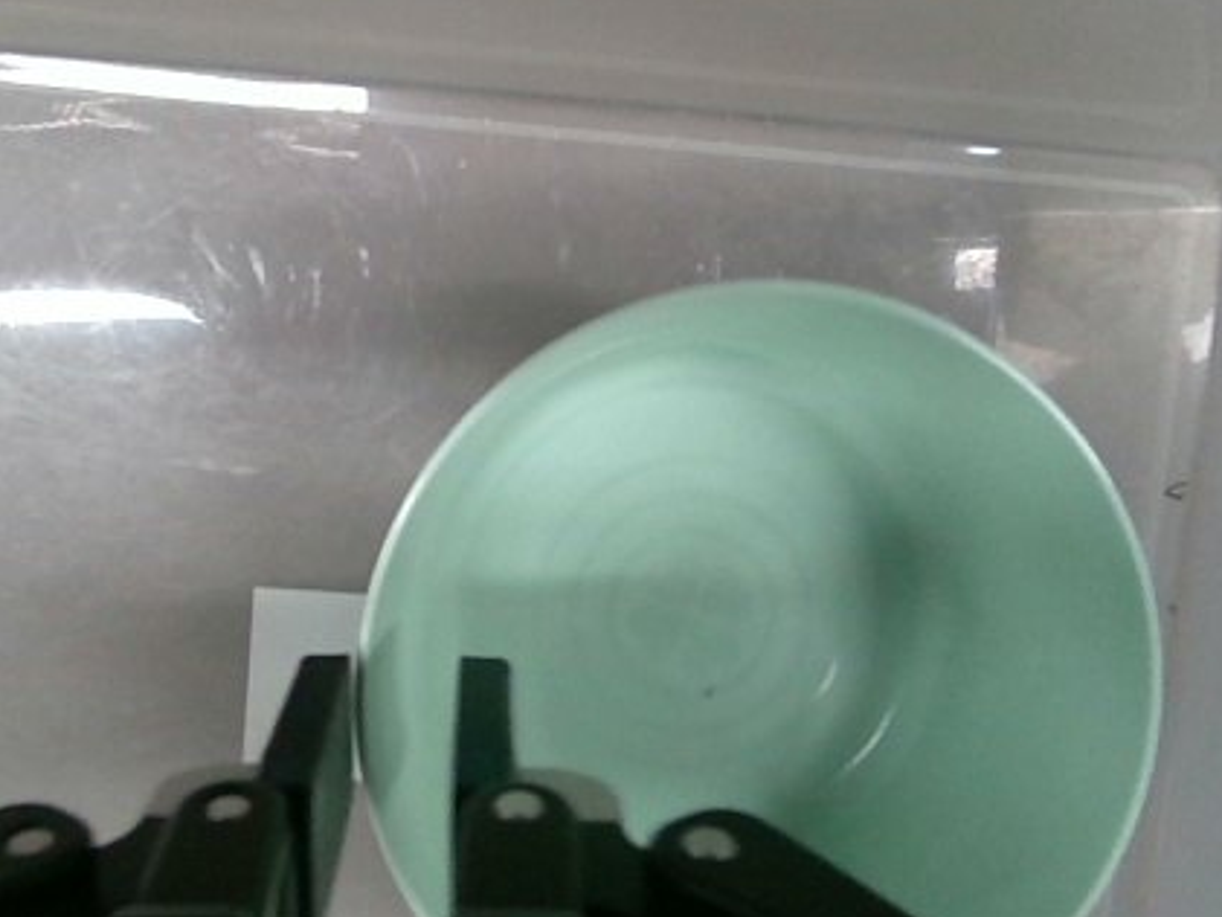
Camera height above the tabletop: 205mm
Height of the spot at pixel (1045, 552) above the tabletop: 33mm
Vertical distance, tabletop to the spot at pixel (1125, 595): 46mm
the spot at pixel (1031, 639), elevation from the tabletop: 29mm
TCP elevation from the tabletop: 45mm
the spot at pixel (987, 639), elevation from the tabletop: 21mm
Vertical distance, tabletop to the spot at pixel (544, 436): 0mm
